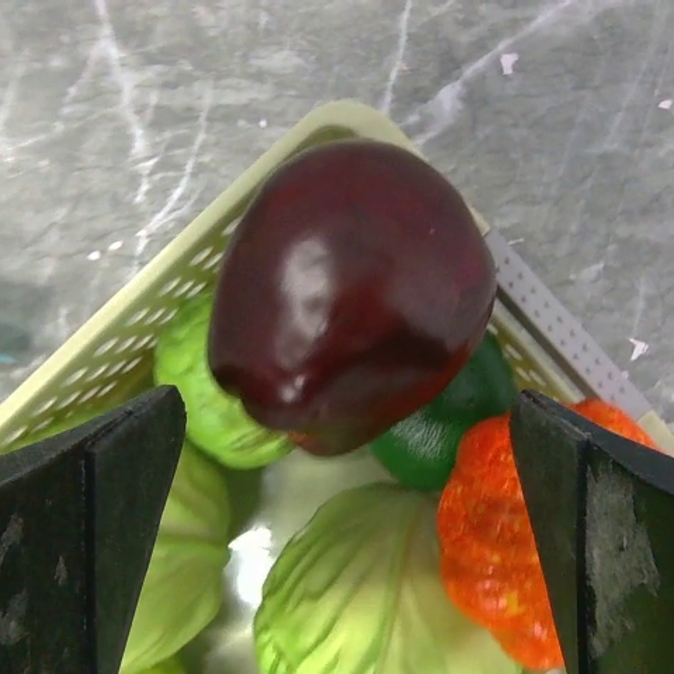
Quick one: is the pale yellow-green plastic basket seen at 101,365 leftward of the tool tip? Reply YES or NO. YES
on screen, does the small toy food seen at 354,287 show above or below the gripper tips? above
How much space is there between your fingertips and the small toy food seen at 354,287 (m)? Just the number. 0.032
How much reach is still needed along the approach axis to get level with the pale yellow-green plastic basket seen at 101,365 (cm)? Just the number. 3.1
